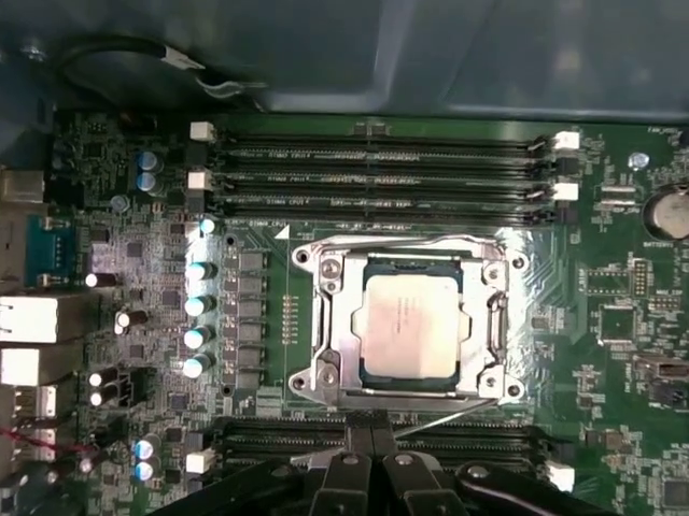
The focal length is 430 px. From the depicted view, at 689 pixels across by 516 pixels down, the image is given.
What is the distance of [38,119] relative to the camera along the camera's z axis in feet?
0.480

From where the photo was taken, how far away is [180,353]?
0.615 ft

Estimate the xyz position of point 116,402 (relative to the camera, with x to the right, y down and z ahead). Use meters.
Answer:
(-0.099, 0.062, 0.186)

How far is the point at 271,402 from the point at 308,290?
0.170ft

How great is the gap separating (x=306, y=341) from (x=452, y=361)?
2.48 inches

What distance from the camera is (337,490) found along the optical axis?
0.306 feet

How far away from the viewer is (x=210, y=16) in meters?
0.120

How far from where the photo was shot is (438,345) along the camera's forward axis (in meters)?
0.179

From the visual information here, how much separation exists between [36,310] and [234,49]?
120mm

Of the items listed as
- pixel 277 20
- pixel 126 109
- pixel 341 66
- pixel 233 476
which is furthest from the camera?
pixel 126 109

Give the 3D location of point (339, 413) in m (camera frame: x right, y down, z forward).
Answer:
(-0.001, 0.066, 0.186)

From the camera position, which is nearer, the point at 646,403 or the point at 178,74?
the point at 178,74

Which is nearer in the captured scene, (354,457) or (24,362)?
(354,457)

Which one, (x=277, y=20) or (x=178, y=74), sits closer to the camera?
(x=277, y=20)

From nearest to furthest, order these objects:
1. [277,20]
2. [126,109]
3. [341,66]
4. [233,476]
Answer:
[233,476]
[277,20]
[341,66]
[126,109]

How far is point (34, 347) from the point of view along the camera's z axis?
161mm

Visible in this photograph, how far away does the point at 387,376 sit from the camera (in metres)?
0.182

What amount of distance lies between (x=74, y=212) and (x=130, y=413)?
93mm

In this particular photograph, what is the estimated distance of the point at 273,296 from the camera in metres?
0.187

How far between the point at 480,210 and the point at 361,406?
100 millimetres

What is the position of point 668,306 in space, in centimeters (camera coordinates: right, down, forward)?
(14.4, 2.0, 18.6)

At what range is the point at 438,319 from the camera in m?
0.179

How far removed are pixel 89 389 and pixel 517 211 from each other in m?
0.203
